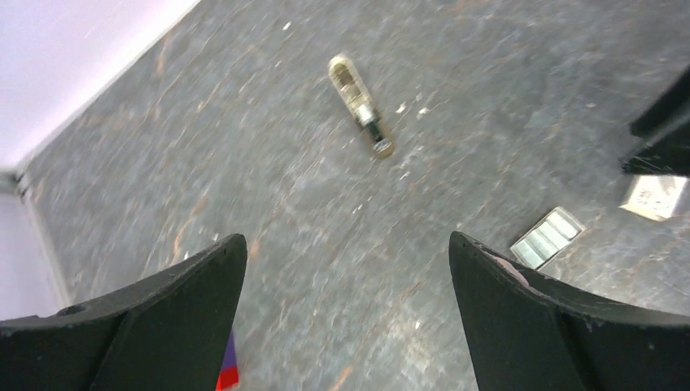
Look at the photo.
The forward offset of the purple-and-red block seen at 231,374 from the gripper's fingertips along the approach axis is 0.4 inches.
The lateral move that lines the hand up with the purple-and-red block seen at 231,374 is 4.9 inches left.
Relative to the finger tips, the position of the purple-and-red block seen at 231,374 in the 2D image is lower.
